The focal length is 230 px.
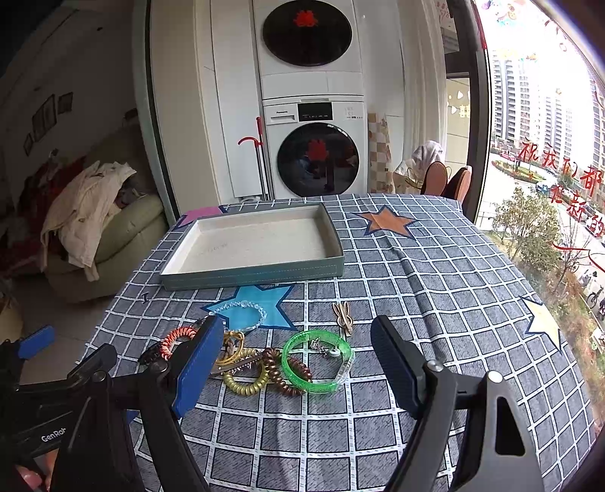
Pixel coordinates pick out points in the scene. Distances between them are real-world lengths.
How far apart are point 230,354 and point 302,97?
51.98 inches

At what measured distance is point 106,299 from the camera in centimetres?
110.3

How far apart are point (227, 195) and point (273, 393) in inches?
50.39

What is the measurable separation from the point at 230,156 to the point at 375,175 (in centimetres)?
93.5

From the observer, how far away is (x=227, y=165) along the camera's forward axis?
4.341 ft

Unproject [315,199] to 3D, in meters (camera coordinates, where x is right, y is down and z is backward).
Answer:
(0.052, -0.156, -0.604)

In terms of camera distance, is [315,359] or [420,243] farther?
[420,243]

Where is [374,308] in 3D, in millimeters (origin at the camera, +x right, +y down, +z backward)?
(100, 64, -284)

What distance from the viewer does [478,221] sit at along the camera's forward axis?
3.294 feet

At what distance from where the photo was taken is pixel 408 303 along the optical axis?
0.283 metres

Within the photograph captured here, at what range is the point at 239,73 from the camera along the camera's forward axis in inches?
39.52

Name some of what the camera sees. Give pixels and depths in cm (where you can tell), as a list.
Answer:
- clear bead bracelet (242, 312)
- green bangle (317, 361)
- orange coil ring (174, 336)
- tan hairpin (343, 316): 27.6 cm
- shallow tray (257, 274): 33.0 cm
- window (548, 151)

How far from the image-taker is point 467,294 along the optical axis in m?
0.276

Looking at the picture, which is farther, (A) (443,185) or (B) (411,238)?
(A) (443,185)

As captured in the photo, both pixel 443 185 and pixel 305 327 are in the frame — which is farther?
pixel 443 185

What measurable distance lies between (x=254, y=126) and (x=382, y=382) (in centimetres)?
139.4

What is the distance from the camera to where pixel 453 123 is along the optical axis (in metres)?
1.066

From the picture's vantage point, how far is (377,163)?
135.9 centimetres
